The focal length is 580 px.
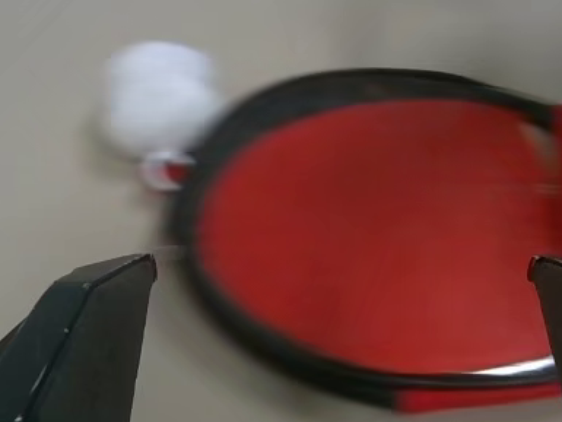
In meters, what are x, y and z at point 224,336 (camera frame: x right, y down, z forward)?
(-0.021, 0.046, 0.210)

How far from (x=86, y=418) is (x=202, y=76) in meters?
0.241

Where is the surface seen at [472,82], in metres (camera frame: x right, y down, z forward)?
(0.093, -0.062, 0.277)

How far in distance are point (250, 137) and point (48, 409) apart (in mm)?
210

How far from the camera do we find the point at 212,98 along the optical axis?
0.960 feet

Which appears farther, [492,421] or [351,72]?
[351,72]

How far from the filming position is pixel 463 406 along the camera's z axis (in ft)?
0.585

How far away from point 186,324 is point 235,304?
0.026m

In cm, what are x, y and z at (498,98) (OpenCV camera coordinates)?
(10.2, -5.3, 26.7)

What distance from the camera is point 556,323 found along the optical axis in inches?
3.69

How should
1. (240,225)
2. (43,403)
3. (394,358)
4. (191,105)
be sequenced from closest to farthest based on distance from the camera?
1. (43,403)
2. (394,358)
3. (240,225)
4. (191,105)

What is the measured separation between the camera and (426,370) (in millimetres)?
177

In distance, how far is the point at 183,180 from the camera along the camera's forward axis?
0.246 meters

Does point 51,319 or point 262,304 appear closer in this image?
point 51,319

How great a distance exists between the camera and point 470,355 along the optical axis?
0.178 meters

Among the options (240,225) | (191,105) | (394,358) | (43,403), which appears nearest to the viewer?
(43,403)

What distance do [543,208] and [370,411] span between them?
0.102 metres

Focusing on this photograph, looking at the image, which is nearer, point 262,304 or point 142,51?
point 262,304

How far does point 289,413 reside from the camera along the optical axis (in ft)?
0.620

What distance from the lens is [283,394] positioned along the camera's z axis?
0.193 meters

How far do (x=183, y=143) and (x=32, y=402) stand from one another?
8.90 inches

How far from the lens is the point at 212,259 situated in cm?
21.5
